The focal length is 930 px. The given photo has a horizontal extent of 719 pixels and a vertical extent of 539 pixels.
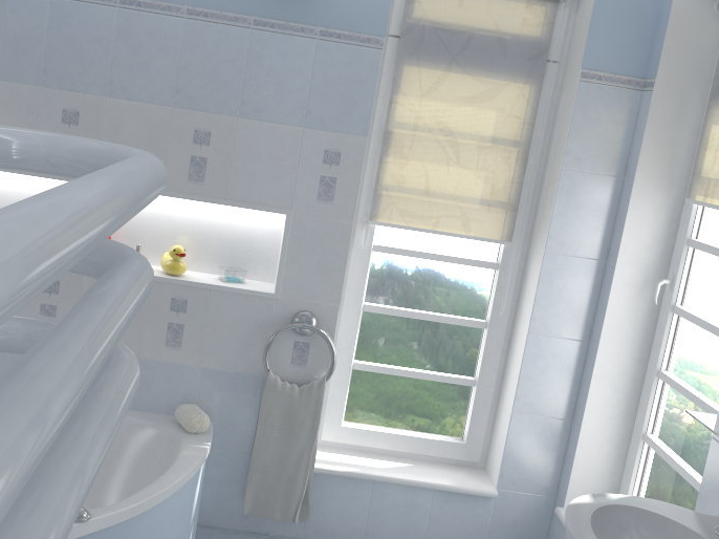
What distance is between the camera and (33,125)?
3.46 metres

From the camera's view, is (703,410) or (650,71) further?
(650,71)

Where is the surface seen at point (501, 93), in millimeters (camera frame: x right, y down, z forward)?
(567, -704, 3768)

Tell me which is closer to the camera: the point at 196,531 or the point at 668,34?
the point at 668,34

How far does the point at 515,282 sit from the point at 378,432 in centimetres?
86

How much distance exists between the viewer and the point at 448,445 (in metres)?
4.03

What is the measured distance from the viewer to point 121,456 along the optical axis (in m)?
3.58

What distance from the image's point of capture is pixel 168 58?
11.3ft

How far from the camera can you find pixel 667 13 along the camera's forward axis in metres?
3.53

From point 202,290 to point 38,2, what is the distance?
1.25 meters

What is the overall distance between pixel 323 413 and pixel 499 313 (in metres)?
0.86

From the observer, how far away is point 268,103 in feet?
11.6

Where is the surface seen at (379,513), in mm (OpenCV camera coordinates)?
(82, 1004, 3863)

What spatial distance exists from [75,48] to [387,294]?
1.58 meters

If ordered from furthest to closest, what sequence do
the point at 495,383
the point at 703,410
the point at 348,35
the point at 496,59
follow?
the point at 495,383 > the point at 496,59 > the point at 348,35 > the point at 703,410

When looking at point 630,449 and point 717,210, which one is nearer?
point 717,210

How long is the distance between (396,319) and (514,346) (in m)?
0.50

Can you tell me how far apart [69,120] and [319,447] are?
1.70m

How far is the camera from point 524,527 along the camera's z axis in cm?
393

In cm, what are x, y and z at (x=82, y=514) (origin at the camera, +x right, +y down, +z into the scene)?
(-82, 73, 272)

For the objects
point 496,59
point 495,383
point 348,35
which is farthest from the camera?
point 495,383

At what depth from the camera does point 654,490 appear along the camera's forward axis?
3.53 m

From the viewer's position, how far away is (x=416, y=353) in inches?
156
